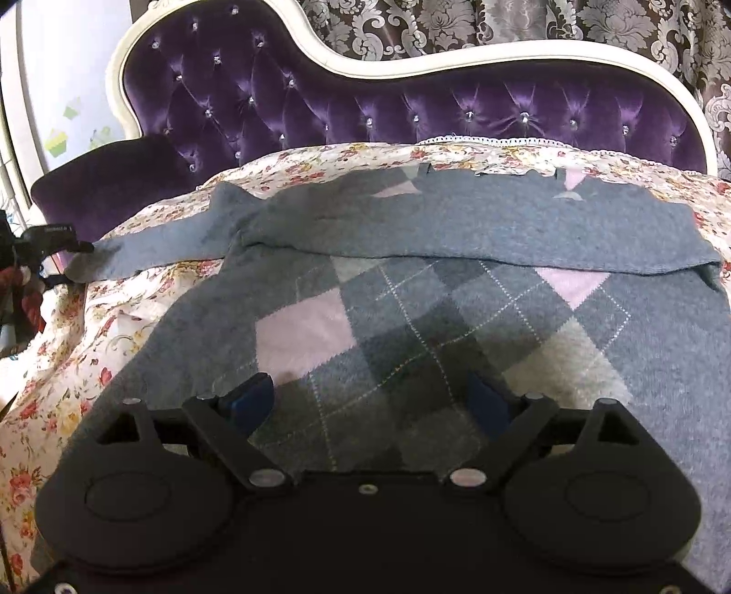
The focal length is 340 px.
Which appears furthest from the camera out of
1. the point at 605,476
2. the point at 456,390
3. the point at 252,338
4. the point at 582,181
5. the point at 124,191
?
the point at 124,191

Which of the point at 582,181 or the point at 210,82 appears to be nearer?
the point at 582,181

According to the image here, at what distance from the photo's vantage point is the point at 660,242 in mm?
194

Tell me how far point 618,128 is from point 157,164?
2.863ft

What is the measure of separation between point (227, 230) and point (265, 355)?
0.191 m

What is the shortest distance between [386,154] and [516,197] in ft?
0.805

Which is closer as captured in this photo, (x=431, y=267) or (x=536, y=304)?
(x=536, y=304)

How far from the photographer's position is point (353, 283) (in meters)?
0.217

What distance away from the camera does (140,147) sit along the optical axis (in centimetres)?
54.9

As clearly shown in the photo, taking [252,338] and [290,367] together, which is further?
[252,338]

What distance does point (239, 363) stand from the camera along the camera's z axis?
172 mm

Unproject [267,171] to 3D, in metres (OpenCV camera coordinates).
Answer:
(-0.178, -0.227, 0.546)

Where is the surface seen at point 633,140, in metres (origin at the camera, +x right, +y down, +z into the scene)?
(0.433, -0.266, 0.391)

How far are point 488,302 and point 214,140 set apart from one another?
69.7 cm

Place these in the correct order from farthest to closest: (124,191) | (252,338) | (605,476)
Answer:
(124,191) → (252,338) → (605,476)

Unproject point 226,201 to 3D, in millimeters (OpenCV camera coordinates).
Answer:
(-158, -110, 341)

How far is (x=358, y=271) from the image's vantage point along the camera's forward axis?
0.229 m

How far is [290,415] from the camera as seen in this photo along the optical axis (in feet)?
0.463

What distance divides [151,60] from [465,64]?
0.669 m

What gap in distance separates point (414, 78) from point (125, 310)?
1.886 feet

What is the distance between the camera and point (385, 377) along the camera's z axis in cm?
15.3

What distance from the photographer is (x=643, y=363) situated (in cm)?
12.9

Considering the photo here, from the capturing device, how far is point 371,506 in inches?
2.00
